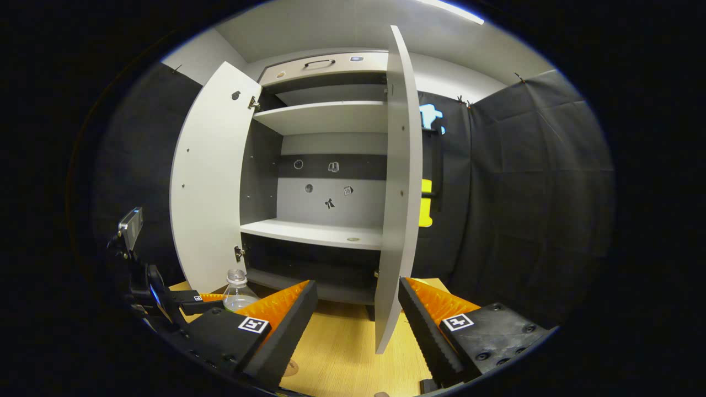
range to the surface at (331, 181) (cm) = 70.6
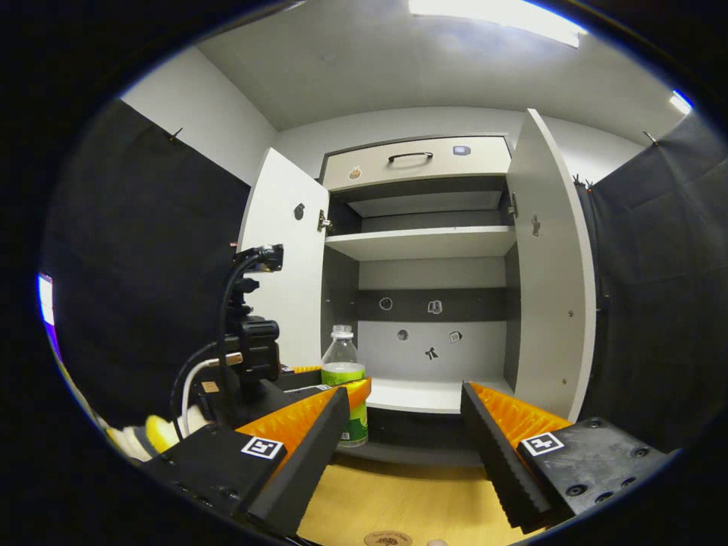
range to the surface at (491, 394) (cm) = 10.6
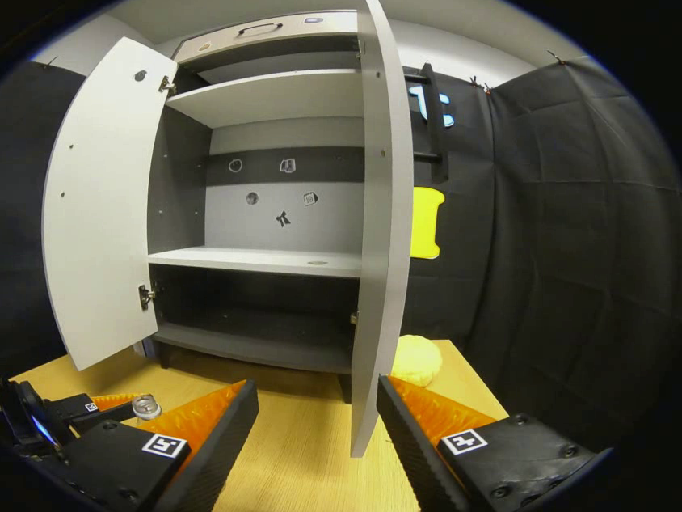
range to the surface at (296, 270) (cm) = 45.0
